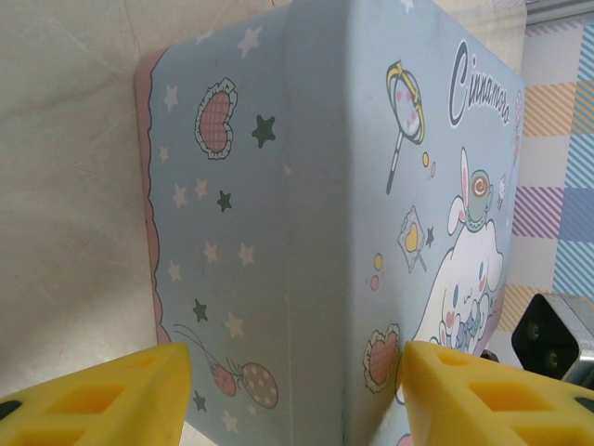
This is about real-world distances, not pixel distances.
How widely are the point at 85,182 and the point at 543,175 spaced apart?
733 millimetres

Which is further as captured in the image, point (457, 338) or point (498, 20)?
point (498, 20)

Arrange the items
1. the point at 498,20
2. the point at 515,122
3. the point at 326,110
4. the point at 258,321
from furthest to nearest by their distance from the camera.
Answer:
the point at 498,20, the point at 515,122, the point at 258,321, the point at 326,110

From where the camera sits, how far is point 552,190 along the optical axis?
624 mm

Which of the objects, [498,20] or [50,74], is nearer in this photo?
[50,74]

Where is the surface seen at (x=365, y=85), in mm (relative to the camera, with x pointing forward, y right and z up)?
(64, 13, 25)

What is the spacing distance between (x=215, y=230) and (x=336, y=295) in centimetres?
3.6

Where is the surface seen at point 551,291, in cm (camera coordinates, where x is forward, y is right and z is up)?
(62.0, 44.7, -11.5)

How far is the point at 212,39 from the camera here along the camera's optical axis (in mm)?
84

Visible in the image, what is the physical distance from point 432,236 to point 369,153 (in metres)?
0.042

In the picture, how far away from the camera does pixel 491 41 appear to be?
429mm

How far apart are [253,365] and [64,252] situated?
59 mm

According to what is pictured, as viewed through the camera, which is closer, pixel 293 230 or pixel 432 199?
pixel 293 230

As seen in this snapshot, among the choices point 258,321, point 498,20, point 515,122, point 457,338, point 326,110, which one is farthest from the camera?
point 498,20

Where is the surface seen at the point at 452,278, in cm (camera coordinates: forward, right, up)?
(11.8, 5.2, -1.8)

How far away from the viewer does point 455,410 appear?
64 millimetres

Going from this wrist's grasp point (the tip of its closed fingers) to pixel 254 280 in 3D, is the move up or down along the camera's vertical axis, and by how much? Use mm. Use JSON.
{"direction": "up", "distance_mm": 22}

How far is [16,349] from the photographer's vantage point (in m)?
0.090

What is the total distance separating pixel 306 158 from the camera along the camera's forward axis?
7.0 centimetres

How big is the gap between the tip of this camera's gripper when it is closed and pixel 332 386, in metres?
0.020

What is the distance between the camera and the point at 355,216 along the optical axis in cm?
6.7

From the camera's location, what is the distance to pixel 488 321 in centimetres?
17.5

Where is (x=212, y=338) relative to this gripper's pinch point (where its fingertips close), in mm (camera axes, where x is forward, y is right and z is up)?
(7, -23, 4)

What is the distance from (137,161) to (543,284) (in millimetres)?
720

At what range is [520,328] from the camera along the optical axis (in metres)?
0.212

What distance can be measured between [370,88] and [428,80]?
2.7 cm

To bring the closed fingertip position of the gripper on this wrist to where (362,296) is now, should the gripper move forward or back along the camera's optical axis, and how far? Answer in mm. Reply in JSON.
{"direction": "back", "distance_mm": 21}
